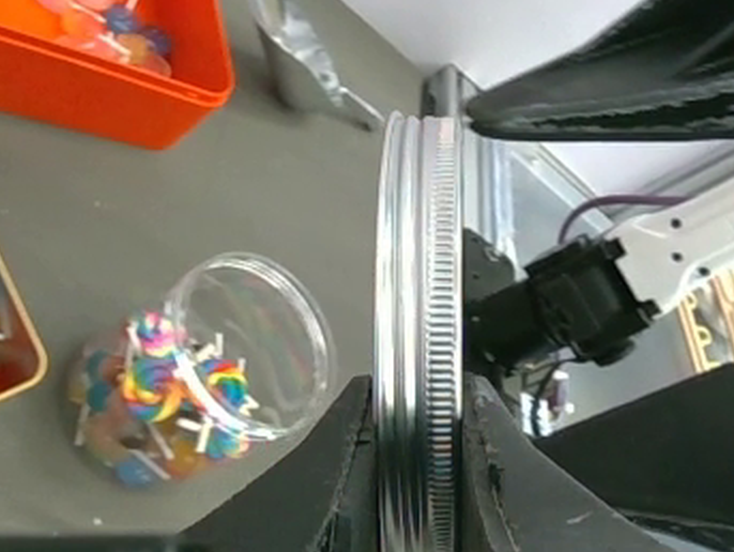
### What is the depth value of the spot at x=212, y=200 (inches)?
20.7

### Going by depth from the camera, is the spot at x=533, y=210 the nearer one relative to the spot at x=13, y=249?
No.

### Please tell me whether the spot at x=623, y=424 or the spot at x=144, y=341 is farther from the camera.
spot at x=144, y=341

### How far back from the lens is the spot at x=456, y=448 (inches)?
4.6

